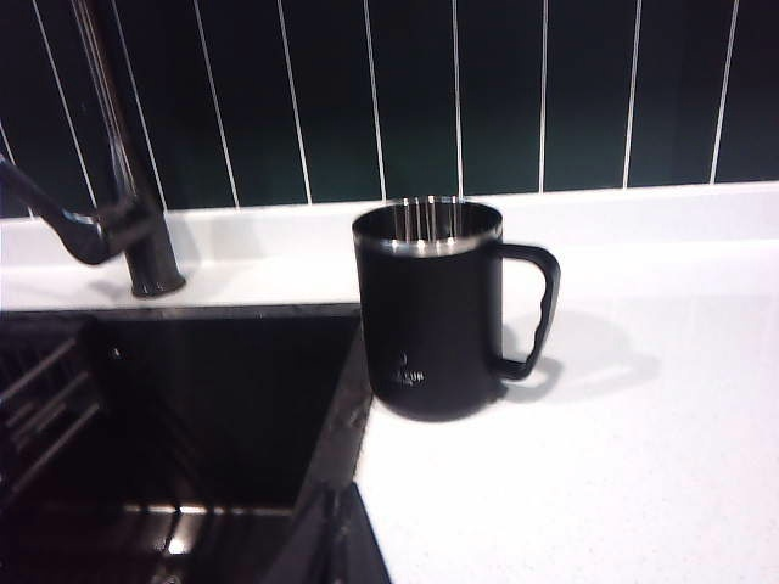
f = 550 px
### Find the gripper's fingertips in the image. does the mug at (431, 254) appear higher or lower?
Higher

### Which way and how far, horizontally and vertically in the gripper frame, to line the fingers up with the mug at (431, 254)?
2cm to the right, 5cm down

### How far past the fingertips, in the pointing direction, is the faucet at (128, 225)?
37cm

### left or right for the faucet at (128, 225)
Left

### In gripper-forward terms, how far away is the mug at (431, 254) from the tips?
19cm

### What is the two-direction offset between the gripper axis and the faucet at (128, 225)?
23cm to the left, 12cm down

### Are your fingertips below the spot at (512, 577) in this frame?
No

